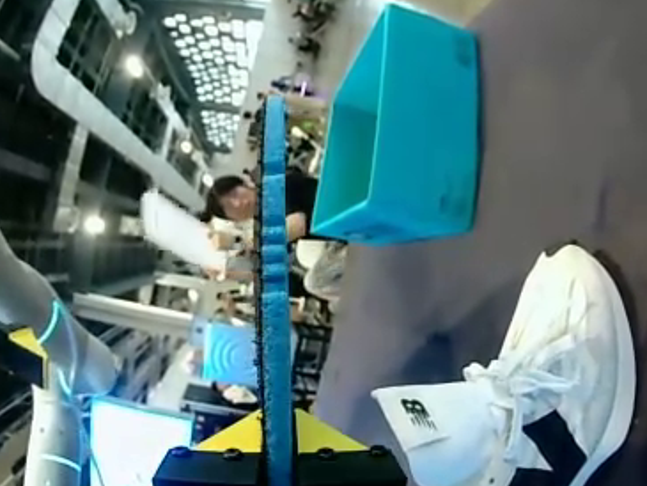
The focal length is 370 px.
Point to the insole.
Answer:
(273, 284)

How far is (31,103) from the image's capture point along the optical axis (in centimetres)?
407.4

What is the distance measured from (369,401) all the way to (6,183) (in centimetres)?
585.0

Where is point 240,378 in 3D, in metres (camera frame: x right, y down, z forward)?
(-0.745, 1.232, 3.175)

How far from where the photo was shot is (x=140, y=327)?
5.930m

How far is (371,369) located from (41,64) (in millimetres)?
6007

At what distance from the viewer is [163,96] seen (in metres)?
7.121

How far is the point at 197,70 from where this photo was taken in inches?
274.89

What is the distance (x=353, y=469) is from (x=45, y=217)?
22.383 ft

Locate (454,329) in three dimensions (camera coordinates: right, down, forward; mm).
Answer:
(162, 101, 427)

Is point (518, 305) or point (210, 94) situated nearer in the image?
point (518, 305)

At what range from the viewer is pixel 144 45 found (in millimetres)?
6402

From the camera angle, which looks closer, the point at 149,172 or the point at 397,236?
the point at 397,236

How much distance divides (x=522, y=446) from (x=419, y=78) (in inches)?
16.10

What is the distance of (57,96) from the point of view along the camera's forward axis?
4436 mm

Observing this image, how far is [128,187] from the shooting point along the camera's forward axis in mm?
7026

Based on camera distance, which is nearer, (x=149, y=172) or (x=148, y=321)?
(x=148, y=321)

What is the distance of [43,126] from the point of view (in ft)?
14.822
